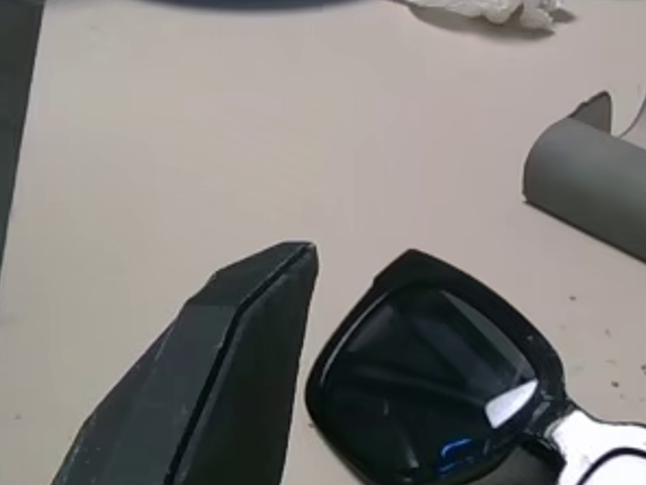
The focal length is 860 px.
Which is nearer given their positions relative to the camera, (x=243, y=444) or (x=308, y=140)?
(x=243, y=444)

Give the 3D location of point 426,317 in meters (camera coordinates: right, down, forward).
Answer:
(0.026, 0.018, 0.213)

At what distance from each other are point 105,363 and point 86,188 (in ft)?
0.259

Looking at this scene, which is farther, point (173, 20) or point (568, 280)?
point (173, 20)

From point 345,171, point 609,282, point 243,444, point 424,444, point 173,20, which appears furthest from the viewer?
point 173,20

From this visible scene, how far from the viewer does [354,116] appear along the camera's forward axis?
324 millimetres

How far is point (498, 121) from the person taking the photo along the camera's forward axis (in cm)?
32.5

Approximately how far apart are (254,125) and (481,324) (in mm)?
138

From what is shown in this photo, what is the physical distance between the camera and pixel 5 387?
21.2 centimetres

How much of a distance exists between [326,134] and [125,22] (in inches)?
4.82

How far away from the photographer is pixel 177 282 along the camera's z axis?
24.4 centimetres

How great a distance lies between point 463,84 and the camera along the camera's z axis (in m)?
0.348

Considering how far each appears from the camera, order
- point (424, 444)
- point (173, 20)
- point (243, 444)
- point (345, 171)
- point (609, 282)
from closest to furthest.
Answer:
point (243, 444) → point (424, 444) → point (609, 282) → point (345, 171) → point (173, 20)

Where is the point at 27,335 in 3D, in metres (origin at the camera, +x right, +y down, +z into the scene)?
(-0.071, 0.022, 0.226)

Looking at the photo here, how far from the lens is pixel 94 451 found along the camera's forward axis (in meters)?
0.084

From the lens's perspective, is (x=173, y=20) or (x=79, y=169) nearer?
(x=79, y=169)

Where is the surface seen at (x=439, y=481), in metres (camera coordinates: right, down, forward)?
(0.025, 0.051, 0.187)

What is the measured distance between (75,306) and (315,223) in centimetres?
7.2

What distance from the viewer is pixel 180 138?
0.306 meters

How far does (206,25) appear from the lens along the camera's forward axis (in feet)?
1.257

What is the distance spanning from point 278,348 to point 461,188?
189mm

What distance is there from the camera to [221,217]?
0.885 ft
